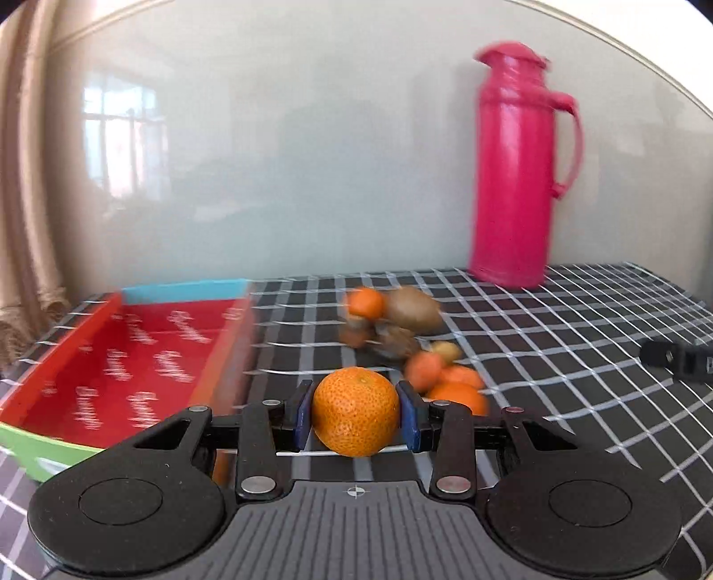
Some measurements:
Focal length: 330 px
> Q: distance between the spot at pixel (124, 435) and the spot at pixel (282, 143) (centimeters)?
44.7 centimeters or so.
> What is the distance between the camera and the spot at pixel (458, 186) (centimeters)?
The camera is 51.5 centimeters from the spot at pixel (458, 186).
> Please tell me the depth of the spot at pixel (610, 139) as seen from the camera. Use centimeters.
It's roughly 48.3 centimeters from the lens.
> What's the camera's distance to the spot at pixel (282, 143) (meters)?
About 0.464 meters.
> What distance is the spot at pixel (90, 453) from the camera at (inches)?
About 4.6 inches from the camera.
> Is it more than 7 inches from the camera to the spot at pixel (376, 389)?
No.
